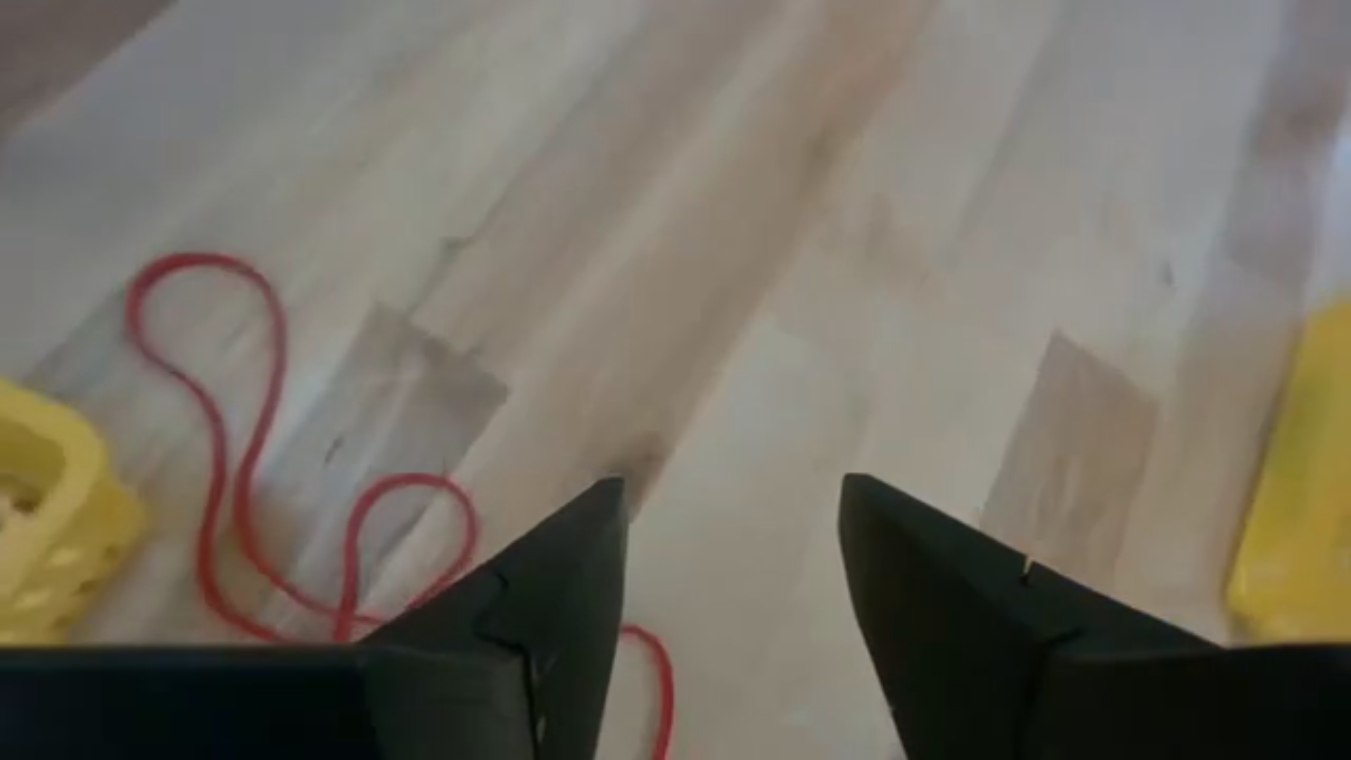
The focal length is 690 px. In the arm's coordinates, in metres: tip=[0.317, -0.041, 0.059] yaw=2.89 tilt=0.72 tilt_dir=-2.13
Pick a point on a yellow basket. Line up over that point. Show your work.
Yellow basket: at (72, 518)
Where the gripper would land: (652, 549)
Offset right in the image ≈ -0.098 m
Offset up in the image ≈ -0.003 m
Image right, in the arm's axes = (cos(yaw), sin(yaw)) = (cos(2.89), sin(2.89)) = (-0.969, 0.249)
Image up, in the arm's axes = (-sin(yaw), cos(yaw)) = (-0.249, -0.969)
Move = offset right × image right + offset up × image up = -0.098 × (-0.969, 0.249) + (-0.003) × (-0.249, -0.969) = (0.096, -0.021) m
New position = tip + move = (0.317, -0.041) + (0.096, -0.021) = (0.413, -0.062) m
Length of the move = √(0.096² + (-0.021)²) = 0.098 m
Lined up before moving (within 0.02 m)? 0.098 ≥ 0.02, so no
